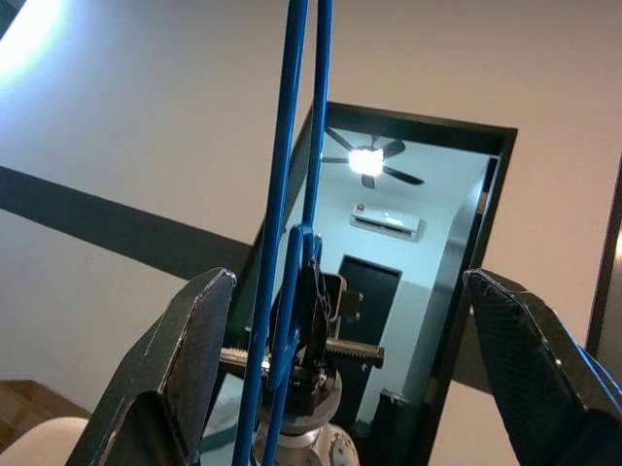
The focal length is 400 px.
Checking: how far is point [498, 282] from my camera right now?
Approx. 3.7 inches

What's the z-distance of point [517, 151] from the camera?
Approx. 41.1 inches

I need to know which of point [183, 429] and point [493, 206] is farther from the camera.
Point [493, 206]

